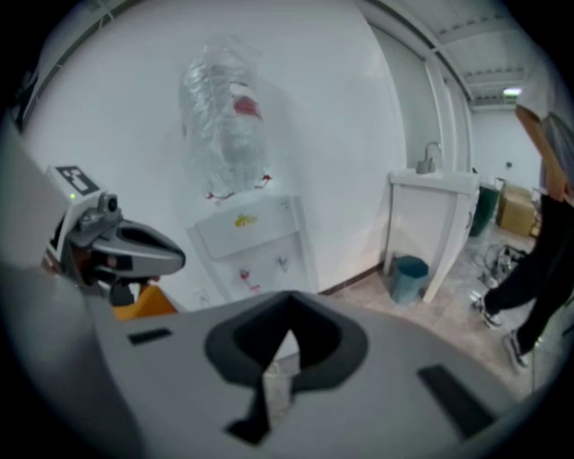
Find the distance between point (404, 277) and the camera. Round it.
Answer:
roughly 0.62m
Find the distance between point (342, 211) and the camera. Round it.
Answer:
roughly 0.73m
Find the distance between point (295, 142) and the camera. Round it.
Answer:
roughly 0.55m
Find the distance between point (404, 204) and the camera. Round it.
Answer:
roughly 0.71m
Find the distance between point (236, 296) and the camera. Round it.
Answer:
roughly 0.38m
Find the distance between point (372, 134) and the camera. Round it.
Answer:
roughly 0.62m
